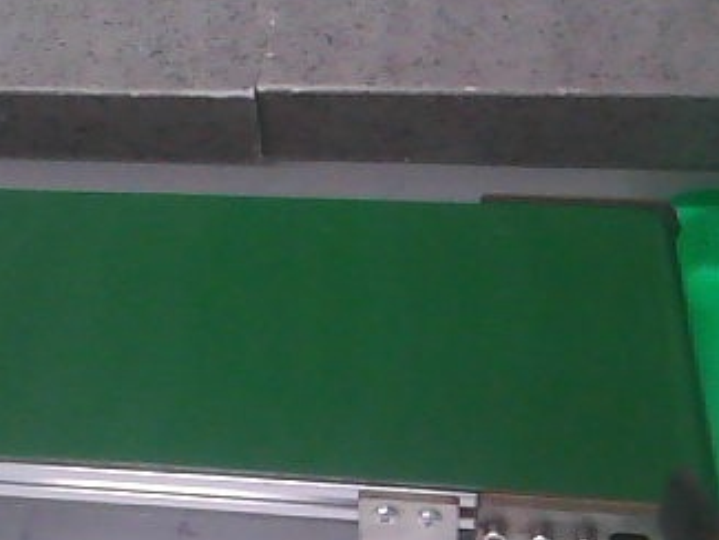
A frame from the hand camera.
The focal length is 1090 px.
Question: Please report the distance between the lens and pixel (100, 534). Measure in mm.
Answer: 432 millimeters

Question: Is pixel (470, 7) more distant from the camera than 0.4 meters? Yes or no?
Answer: yes

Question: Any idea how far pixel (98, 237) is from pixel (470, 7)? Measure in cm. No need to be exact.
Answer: 22 centimeters

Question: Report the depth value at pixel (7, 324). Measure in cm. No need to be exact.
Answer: 42 centimeters

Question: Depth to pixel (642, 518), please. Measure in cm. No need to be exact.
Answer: 35 centimeters

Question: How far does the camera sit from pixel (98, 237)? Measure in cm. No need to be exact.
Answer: 46 centimeters

